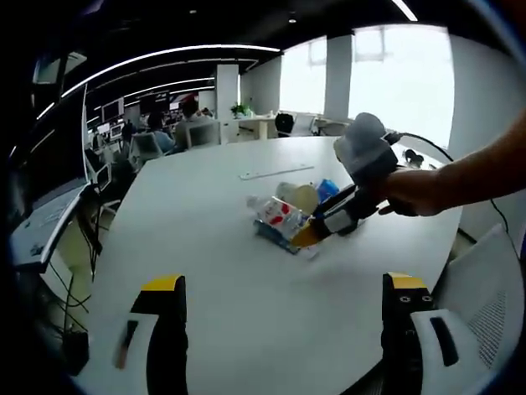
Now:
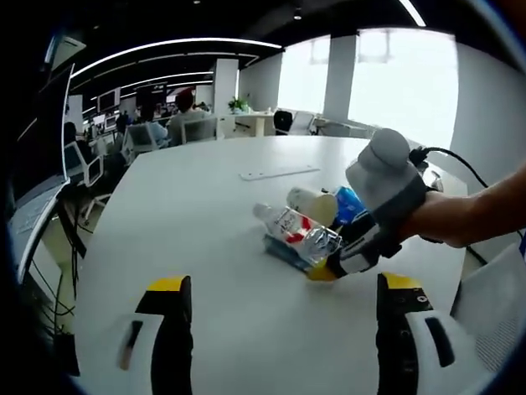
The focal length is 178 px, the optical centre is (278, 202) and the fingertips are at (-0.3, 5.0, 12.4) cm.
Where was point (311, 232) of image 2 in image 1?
[289, 215]
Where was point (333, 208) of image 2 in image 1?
[315, 198]
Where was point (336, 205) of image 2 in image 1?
[318, 196]
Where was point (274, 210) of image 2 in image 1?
[263, 201]
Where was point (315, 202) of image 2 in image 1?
[297, 192]
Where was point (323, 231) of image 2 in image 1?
[300, 214]
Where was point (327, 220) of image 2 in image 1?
[309, 207]
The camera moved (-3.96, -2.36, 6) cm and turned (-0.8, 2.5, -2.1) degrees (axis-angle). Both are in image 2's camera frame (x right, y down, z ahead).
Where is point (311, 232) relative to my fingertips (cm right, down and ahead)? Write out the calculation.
Match in image 1: (289, 215)
Lens distortion: small
Corrected for the turn = (289, 215) rotated by (0.8, -2.5, 2.1) degrees = (281, 213)
Shift in x = 281 - 311 = -30 px
Pixels from centre = 281 - 278 = 3 px
Depth = (focal length * move right - pixels from centre * move ahead) / shift = (178 * (-3.96) - 3 * 6) / (-30) = (-704.88 - 18) / (-30) = -722.88 / (-30) = 24.1 cm
Right of the camera = (x - centre x) * depth / focal length = (311 - 278) * 24.1 / 178 = 4.5 cm
Down from the camera = (y - centre y) * depth / focal length = (232 - 202) * 24.1 / 178 = 4.1 cm
Offset = (right, down, depth) - fingertips = (4.5, 4.1, 24.1) - (-0.3, 5.0, 12.4) = (4.8, -0.9, 11.7) cm
Is that point where the fingertips would close? no
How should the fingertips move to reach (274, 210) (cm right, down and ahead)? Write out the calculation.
Match in image 1: (263, 201)
Lens distortion: small
Corrected for the turn = (263, 201) rotated by (0.8, -2.5, 2.1) degrees = (255, 198)
Shift in x = 255 - 274 = -19 px
Pixels from centre = 255 - 278 = -23 px
Depth = (focal length * move right - pixels from centre * move ahead) / shift = (178 * (-3.96) - (-23) * 6) / (-19) = (-704.88 - (-138)) / (-19) = -566.88 / (-19) = 29.8 cm
Right of the camera = (x - centre x) * depth / focal length = (274 - 278) * 29.8 / 178 = -0.7 cm
Down from the camera = (y - centre y) * depth / focal length = (210 - 202) * 29.8 / 178 = 1.3 cm
Offset = (right, down, depth) - fingertips = (-0.7, 1.3, 29.8) - (-0.3, 5.0, 12.4) = (-0.4, -3.7, 17.4) cm
Is that point where the fingertips would close? no
